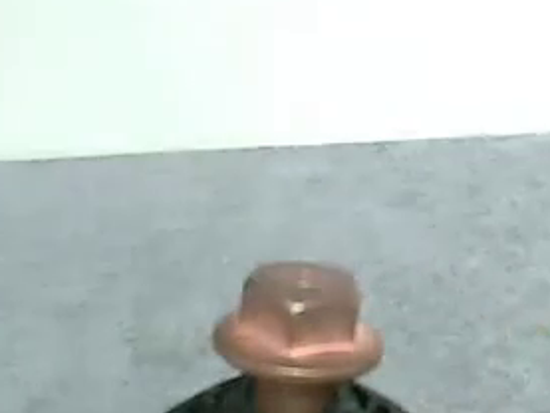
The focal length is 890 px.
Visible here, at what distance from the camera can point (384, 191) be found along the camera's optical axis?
0.48 metres

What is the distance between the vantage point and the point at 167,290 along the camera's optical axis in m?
0.47

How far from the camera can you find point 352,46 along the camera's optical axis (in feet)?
1.66

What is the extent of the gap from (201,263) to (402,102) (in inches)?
5.81

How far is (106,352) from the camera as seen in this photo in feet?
1.44

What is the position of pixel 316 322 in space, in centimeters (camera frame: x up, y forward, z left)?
(-1.3, 10.2, -0.5)

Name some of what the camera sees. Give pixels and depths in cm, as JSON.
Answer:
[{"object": "bolt", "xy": [292, 346], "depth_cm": 10.1}]

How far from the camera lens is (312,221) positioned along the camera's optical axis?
482mm

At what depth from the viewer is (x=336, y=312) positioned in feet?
0.34

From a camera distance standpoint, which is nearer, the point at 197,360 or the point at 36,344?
the point at 197,360

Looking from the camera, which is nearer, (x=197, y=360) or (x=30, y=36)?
(x=197, y=360)

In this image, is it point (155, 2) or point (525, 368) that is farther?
point (155, 2)

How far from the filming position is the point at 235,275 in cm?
46.1

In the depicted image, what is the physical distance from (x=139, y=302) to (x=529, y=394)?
218 mm

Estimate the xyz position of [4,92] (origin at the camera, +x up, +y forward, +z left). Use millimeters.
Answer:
(81, 656, 191)

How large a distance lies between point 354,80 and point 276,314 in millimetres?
429

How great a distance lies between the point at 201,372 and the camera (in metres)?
0.40

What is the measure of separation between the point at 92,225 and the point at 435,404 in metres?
0.29
